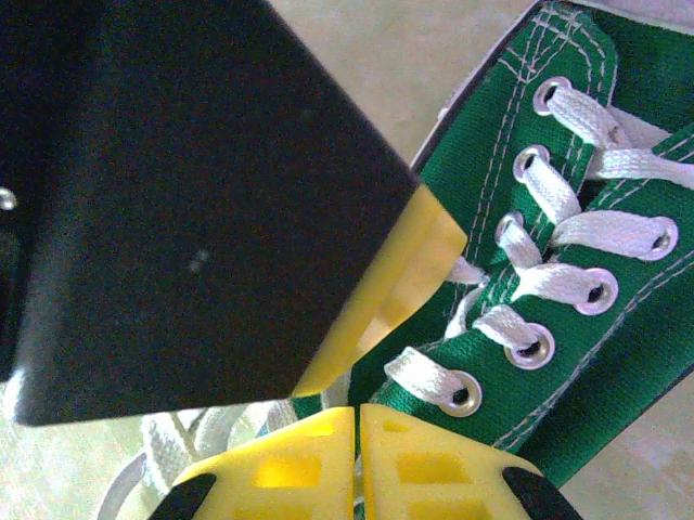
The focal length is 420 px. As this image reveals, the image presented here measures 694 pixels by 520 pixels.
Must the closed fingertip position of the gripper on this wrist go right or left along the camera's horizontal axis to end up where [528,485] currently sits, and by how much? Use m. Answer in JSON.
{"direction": "right", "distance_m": 0.023}

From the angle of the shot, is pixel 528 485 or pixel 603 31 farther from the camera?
pixel 603 31

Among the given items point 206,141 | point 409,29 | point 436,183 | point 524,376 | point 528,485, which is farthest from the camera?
point 409,29

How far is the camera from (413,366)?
3.39 inches

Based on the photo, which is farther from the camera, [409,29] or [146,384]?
[409,29]

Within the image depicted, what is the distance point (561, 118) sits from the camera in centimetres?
9.6

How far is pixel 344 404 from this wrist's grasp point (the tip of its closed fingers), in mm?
6

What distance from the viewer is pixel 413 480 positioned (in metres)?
0.072

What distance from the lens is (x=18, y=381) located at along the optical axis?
49 mm

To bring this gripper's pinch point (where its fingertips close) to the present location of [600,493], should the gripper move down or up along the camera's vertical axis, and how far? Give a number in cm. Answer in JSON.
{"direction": "down", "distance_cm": 2.6}

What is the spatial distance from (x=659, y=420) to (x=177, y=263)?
0.127 metres

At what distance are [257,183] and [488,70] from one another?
0.320ft

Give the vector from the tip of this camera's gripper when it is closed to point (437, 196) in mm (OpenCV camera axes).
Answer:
(21, -53, 19)

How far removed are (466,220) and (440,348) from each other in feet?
0.127

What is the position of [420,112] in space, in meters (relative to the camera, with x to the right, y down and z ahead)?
(0.025, -0.052, 0.148)

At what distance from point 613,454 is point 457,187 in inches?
3.28

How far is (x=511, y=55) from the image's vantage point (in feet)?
0.361

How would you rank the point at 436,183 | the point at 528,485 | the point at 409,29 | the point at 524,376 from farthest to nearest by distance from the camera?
the point at 409,29 > the point at 436,183 > the point at 524,376 > the point at 528,485

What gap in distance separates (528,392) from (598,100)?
6.5 cm

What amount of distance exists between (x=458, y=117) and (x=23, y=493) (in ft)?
0.762

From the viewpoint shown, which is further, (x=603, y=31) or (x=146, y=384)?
(x=603, y=31)

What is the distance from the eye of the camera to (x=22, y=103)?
35 millimetres

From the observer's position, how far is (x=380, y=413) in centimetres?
8.4

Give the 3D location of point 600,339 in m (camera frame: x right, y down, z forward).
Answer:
(0.049, 0.015, 0.082)

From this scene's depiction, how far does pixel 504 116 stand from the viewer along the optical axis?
10.9 cm

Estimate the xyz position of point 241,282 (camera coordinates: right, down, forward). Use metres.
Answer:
(-0.012, 0.002, 0.046)

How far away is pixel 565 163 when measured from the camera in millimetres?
94
